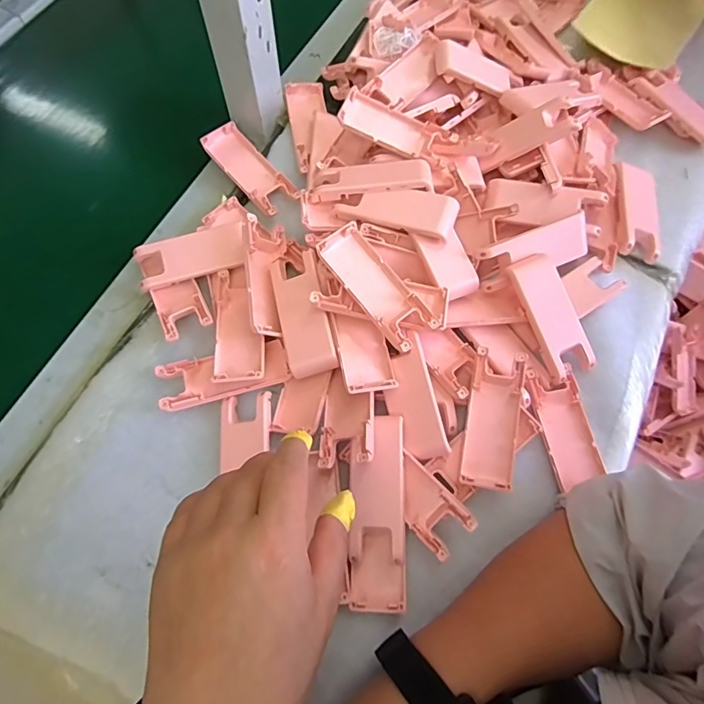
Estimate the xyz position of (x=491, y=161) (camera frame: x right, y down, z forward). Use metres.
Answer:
(0.128, -0.176, 0.439)

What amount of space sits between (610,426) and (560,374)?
5.8 centimetres

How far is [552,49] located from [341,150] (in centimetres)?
25.7

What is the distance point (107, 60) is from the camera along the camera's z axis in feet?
4.222

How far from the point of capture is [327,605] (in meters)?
0.209

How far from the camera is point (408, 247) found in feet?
1.299

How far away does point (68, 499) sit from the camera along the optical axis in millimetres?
346

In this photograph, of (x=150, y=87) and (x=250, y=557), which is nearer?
(x=250, y=557)

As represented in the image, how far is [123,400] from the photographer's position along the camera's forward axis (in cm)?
37.2

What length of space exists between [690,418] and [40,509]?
26.13 inches

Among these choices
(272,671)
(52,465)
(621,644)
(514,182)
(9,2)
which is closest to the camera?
(272,671)

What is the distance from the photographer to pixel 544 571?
289 mm

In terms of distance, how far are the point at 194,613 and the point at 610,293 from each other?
37.7 cm

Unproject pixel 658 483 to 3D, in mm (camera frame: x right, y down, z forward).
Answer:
(179, 77, 279)

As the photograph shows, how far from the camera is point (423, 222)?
0.390 m

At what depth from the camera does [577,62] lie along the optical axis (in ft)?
1.647

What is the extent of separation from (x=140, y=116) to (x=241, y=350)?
1390 mm

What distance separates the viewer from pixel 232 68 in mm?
408

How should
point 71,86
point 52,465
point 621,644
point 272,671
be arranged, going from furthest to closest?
point 71,86 → point 52,465 → point 621,644 → point 272,671

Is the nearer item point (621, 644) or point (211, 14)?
point (621, 644)

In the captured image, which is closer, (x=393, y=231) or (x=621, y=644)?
(x=621, y=644)

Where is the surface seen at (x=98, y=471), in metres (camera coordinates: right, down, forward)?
(-0.189, 0.089, 0.355)

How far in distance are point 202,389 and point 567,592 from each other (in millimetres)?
281
